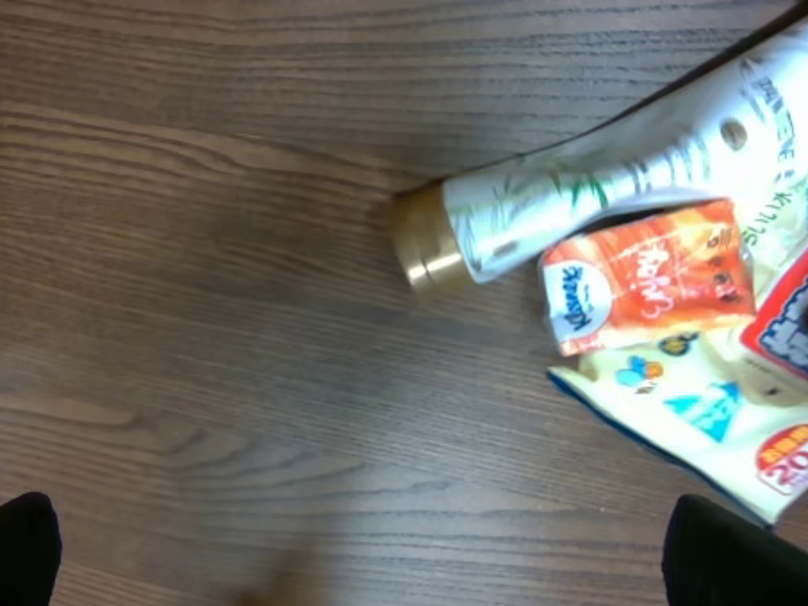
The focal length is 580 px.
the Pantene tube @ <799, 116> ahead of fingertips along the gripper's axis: 13.9 cm.
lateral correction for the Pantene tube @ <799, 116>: Right.
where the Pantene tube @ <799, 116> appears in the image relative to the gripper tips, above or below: Above.
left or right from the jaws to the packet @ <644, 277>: Right.
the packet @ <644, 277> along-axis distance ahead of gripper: 14.8 cm.
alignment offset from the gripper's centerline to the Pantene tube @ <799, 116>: Right: 15.6 cm and up: 4.9 cm.
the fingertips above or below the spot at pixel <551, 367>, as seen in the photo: Below.
